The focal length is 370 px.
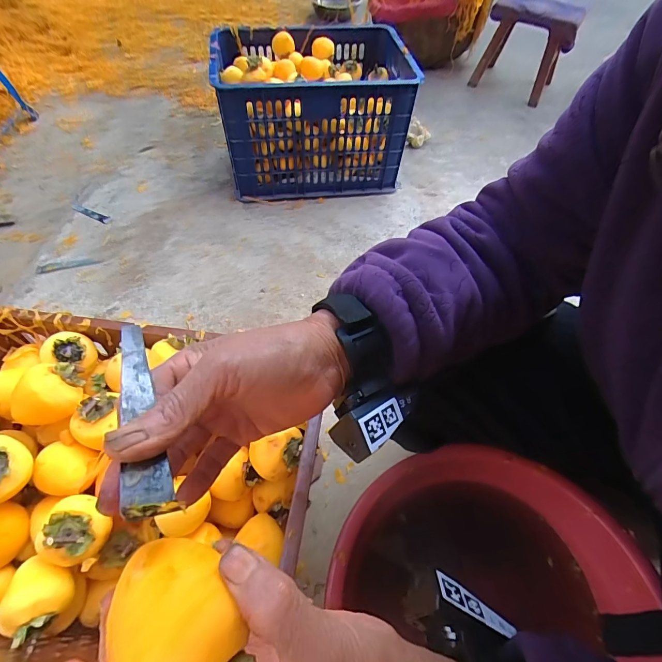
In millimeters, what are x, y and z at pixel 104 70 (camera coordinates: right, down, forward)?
(-998, -1149, 1627)

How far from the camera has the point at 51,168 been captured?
4.058 ft

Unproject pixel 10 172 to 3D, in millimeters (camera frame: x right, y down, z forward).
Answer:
(-1068, -526, 1227)

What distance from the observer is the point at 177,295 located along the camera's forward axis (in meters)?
0.83

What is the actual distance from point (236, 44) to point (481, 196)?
1115 mm

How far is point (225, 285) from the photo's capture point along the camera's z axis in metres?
0.85

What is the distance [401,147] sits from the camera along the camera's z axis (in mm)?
1046

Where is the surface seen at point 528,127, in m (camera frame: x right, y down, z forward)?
(0.756, -0.780, 1.413)

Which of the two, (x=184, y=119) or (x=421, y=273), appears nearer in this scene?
(x=421, y=273)

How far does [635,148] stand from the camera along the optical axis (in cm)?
18.8

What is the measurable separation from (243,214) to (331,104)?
1.229 feet

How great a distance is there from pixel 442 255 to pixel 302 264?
2.239 ft

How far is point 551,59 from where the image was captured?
1383 millimetres

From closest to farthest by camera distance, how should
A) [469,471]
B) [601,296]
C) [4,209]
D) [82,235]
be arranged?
[601,296], [469,471], [82,235], [4,209]

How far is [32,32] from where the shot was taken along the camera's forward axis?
1.69 metres

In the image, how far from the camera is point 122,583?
0.16 m

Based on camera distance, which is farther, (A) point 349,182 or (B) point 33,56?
(B) point 33,56

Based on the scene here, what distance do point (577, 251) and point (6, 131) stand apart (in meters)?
1.83

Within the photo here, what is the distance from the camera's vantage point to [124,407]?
19.1cm

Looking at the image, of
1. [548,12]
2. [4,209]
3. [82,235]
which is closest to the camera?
[82,235]

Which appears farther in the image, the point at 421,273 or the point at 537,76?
the point at 537,76

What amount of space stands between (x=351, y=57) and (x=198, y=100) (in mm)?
709

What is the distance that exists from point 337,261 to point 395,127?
0.41 metres
